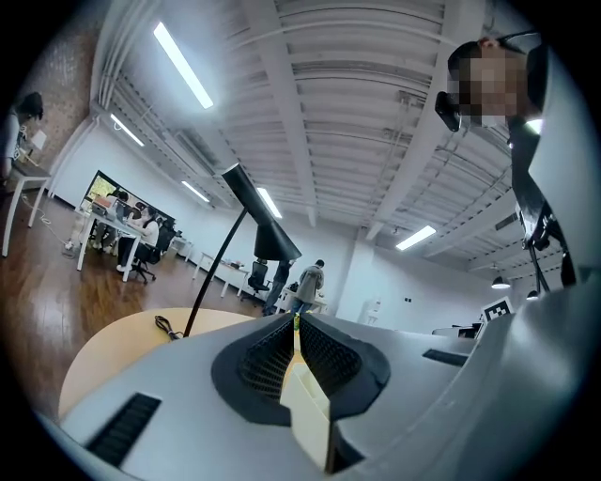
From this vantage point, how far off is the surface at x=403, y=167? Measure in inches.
65.4 inches
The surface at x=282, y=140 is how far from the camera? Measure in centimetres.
214.4 centimetres
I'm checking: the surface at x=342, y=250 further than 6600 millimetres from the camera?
No
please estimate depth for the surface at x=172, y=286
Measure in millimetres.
2115 millimetres
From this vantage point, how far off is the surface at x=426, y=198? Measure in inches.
81.2 inches
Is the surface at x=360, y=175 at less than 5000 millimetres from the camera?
Yes
